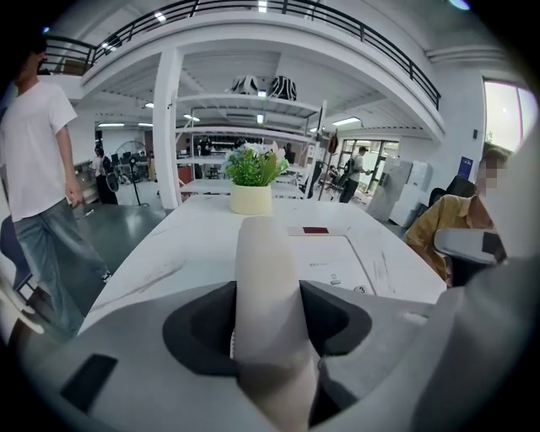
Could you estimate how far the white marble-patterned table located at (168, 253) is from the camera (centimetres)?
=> 19
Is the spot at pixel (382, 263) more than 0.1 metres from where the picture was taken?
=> yes
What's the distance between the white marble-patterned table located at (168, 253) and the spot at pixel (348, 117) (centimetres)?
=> 465
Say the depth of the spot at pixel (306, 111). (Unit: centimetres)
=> 143
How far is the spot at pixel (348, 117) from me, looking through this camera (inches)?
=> 109
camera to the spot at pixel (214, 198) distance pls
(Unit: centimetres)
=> 43
